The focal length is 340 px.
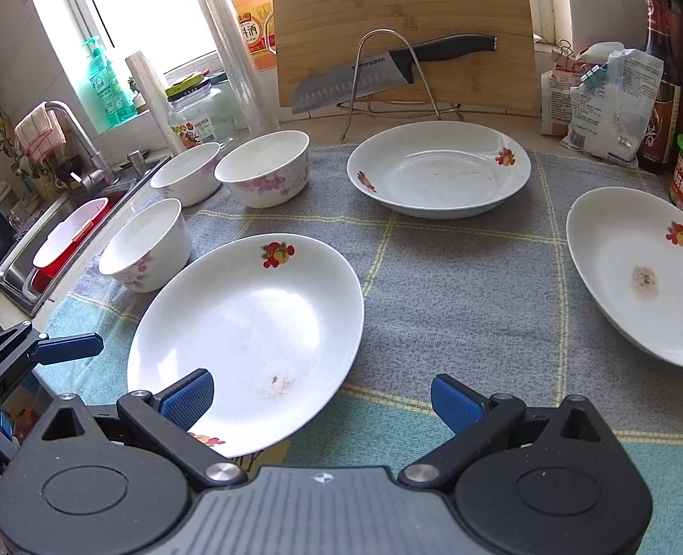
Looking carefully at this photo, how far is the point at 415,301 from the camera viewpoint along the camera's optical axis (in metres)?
0.237

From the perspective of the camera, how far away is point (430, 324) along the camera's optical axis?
0.221 meters

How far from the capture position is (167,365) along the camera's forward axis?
0.751 feet

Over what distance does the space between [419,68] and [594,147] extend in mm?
235

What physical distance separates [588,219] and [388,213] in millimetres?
185

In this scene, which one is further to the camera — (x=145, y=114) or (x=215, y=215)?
(x=145, y=114)

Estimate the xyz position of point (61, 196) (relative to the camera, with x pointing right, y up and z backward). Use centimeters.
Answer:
(-94.7, 29.3, -83.2)

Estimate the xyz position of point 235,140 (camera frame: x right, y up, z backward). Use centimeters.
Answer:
(-19.3, 25.6, -56.7)

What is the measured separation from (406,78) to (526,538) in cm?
43.4

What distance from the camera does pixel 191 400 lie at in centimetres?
10.6

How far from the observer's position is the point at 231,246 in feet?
0.918

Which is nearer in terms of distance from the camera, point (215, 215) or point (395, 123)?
point (215, 215)

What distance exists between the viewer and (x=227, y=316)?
0.842ft

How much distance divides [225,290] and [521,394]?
237mm

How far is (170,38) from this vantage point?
2.046ft

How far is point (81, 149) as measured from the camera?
2.450ft

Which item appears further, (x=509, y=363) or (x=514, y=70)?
(x=514, y=70)

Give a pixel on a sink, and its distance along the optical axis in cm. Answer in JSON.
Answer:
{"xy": [54, 239], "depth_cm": 54.3}
